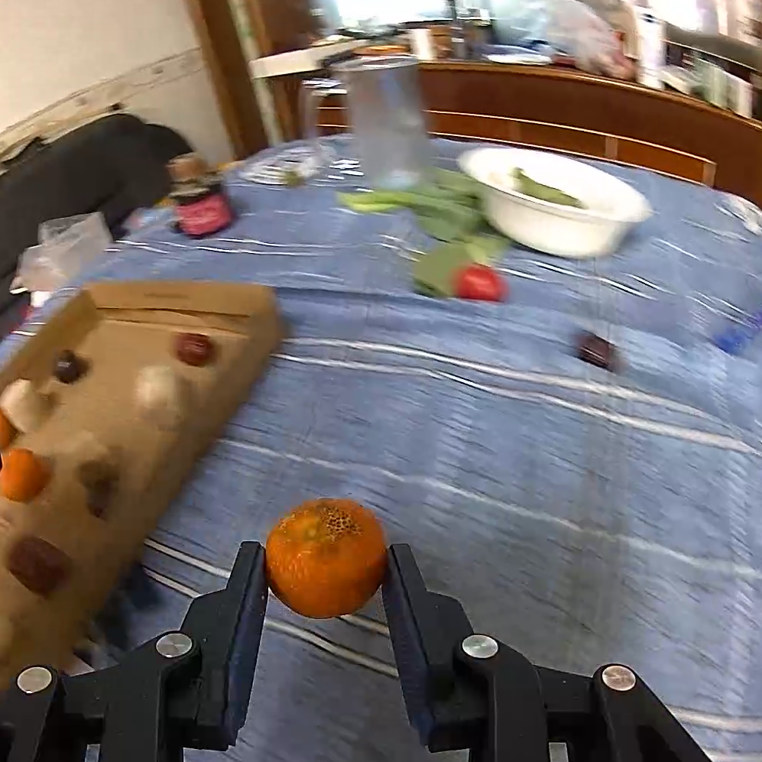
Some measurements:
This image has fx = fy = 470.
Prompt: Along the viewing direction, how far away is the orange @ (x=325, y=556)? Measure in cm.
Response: 10.8

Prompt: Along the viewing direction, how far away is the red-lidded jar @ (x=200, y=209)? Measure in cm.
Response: 43.2

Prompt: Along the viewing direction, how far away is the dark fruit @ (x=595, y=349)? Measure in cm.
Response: 23.1

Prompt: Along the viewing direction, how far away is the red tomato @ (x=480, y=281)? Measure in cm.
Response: 27.4

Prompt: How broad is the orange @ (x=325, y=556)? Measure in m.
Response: 0.030

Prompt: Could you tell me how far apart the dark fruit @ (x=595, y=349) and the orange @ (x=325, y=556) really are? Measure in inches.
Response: 8.4

